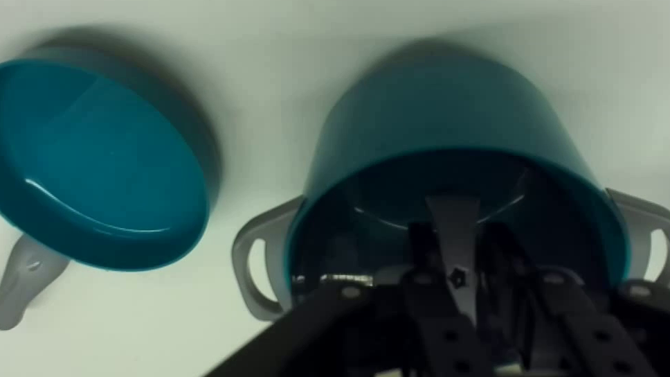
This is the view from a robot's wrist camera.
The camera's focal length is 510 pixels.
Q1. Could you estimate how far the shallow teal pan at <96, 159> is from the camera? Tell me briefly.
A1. The camera is separated from the shallow teal pan at <96, 159> by 0.263 m.

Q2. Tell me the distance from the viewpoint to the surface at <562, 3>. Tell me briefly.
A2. The z-distance from the camera to the surface at <562, 3> is 0.197 m.

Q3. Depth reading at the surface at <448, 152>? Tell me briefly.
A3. From the viewpoint of this photo, the surface at <448, 152> is 0.236 m away.

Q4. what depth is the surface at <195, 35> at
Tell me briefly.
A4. The surface at <195, 35> is at a depth of 0.222 m.

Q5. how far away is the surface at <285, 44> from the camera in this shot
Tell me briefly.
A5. Relative to the camera, the surface at <285, 44> sits at a depth of 0.219 m.

